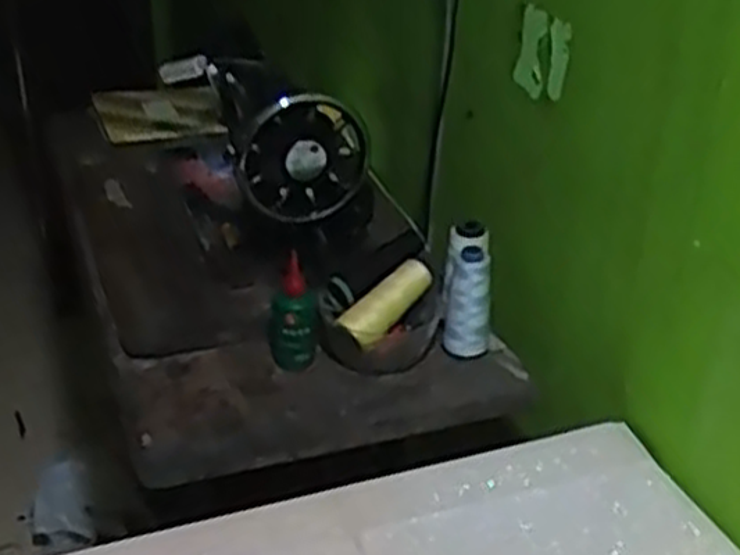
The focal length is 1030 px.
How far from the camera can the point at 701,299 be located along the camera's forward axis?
816mm

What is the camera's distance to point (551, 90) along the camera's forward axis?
40.08 inches

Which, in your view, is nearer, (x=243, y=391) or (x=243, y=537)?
(x=243, y=537)

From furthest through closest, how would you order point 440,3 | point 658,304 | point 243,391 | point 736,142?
1. point 440,3
2. point 243,391
3. point 658,304
4. point 736,142

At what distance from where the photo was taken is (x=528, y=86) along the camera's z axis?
3.445ft

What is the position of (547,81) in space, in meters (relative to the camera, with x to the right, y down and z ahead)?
(0.177, -0.196, 1.021)

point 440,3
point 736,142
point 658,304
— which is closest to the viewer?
point 736,142

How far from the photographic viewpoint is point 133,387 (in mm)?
960

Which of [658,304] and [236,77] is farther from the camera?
[236,77]

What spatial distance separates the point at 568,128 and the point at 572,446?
0.32 metres

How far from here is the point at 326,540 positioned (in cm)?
79.4

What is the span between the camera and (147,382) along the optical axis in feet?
3.22

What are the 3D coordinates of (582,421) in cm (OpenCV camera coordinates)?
(20.1, 13.6, 97.1)

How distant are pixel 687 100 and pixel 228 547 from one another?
51.3 cm

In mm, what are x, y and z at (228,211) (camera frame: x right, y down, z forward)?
(-178, -83, 1292)

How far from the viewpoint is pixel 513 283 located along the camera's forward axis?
1.10 meters

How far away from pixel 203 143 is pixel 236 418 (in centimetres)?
56.6

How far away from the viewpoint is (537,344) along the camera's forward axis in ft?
3.41

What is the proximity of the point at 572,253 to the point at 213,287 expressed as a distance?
0.39m

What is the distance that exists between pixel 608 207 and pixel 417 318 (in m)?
0.22

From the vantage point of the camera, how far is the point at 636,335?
0.91 m

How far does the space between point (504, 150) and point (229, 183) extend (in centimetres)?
39.3

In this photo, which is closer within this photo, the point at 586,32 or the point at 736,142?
the point at 736,142
